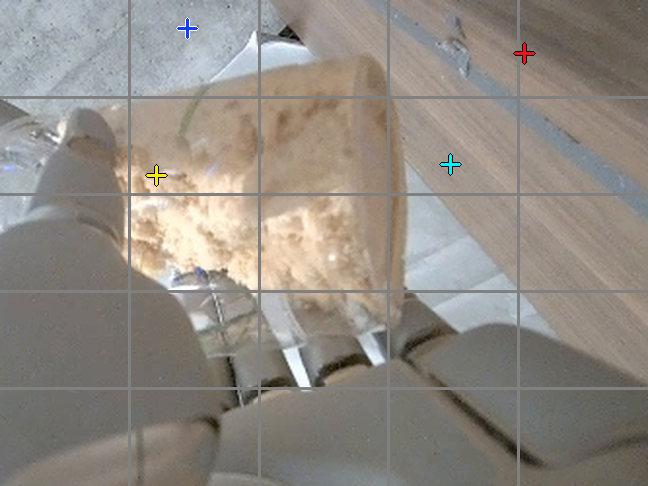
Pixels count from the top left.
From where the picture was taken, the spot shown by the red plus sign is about 26.5 cm away.
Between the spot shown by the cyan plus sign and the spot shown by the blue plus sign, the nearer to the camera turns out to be the spot shown by the cyan plus sign.
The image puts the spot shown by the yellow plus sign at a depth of 10.3 cm.
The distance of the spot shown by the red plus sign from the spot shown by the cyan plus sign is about 21.9 cm.
